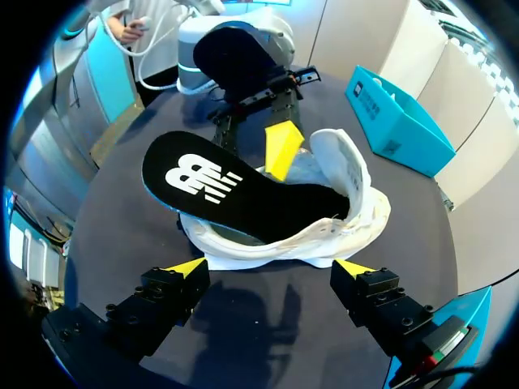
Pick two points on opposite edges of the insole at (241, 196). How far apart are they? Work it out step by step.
Physical size ≈ 4.7 cm
Edge pixels: (229, 227), (253, 167)
Size in pixels = √((253 - 229)² + (227 - 167)²) = 65 px
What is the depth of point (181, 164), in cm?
8.5
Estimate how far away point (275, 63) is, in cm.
13.0
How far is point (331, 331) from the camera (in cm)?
17.3
